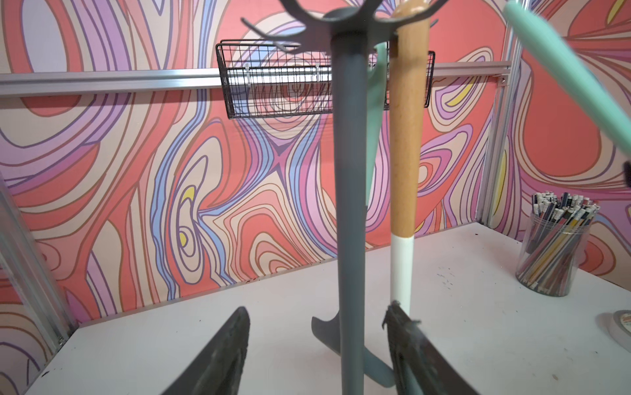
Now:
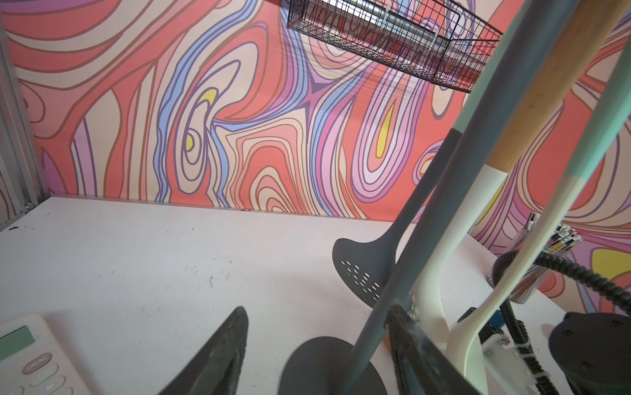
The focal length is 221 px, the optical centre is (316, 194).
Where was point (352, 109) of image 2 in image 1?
[321, 154]
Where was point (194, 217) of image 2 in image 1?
[201, 306]
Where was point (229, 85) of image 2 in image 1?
[203, 178]
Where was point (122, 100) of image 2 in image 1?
[118, 225]
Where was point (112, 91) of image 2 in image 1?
[108, 220]
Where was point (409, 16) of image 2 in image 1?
hidden
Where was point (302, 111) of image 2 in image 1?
[274, 174]
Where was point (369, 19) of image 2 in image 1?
[304, 79]
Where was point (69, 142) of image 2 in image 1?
[84, 275]
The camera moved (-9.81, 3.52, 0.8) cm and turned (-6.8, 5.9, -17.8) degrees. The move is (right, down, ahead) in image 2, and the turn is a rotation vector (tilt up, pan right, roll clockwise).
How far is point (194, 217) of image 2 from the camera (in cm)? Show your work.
Same point in image 1: (201, 306)
Lens distortion: small, but non-square pixels can throw off triangulation
Depth by eye: about 48.2 cm
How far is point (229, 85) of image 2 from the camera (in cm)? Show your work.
Same point in image 1: (203, 178)
Lens distortion: small, but non-square pixels can throw off triangulation
Depth by eye: about 46.5 cm
